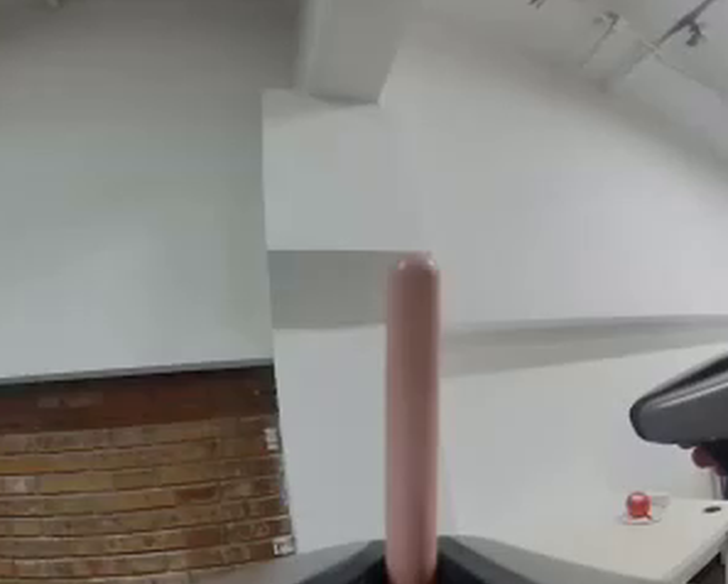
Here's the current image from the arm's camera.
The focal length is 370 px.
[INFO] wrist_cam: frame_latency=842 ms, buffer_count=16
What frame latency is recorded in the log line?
842 ms
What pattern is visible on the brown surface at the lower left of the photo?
The brown surface displays horizontal rows of bricks separated by lighter lines.
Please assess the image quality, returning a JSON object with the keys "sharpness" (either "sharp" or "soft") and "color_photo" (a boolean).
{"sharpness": "soft", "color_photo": true}
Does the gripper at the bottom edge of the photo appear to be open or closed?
The gripper appears to be closed around an upright object.
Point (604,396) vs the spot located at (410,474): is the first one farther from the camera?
yes
